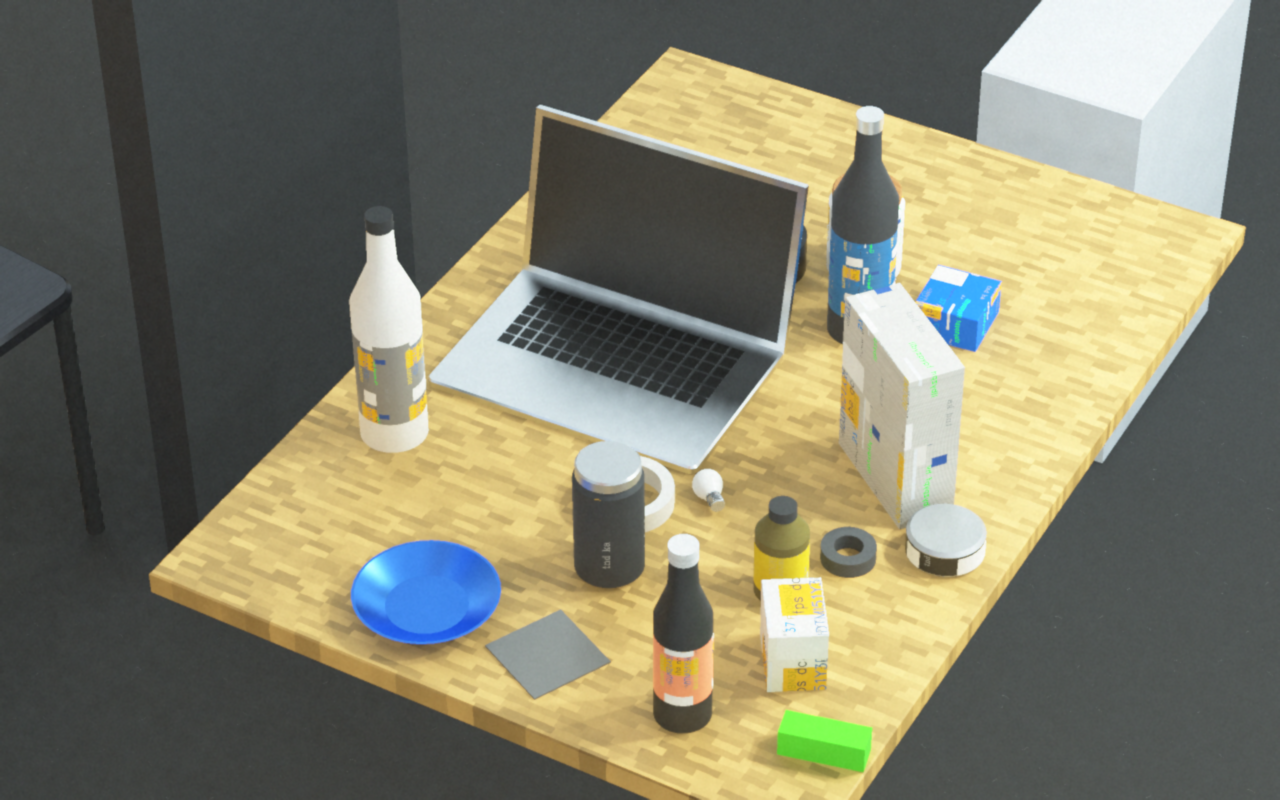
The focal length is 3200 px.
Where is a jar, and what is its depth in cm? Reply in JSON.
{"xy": [608, 514], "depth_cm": 329.7}
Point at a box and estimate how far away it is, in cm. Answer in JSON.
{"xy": [794, 634], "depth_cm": 320.7}
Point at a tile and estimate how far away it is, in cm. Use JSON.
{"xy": [547, 654], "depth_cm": 329.5}
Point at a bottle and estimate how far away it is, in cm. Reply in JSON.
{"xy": [388, 344], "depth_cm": 344.2}
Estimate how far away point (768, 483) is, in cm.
349.9
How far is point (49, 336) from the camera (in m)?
5.167
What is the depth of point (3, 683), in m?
4.567
